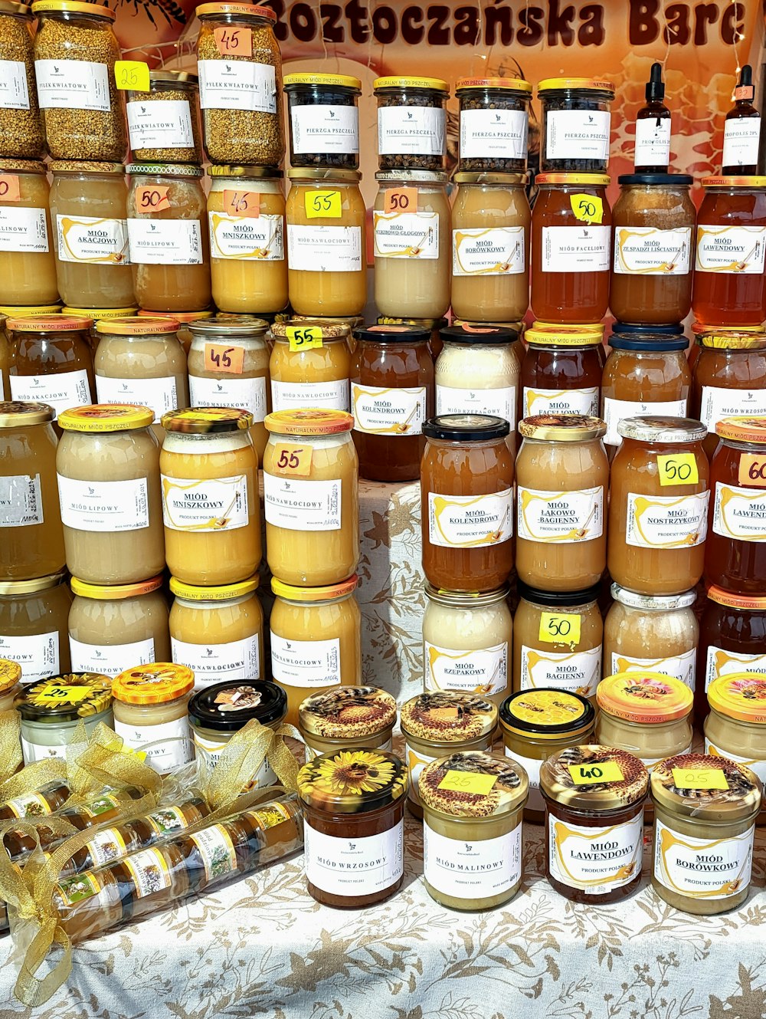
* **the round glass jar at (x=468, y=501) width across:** 8.7 cm
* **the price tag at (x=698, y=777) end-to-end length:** 4.2 cm
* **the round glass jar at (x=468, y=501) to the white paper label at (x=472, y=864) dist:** 36.3 cm
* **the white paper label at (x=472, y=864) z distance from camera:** 117.3 cm
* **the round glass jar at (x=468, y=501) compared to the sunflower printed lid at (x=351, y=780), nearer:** The sunflower printed lid
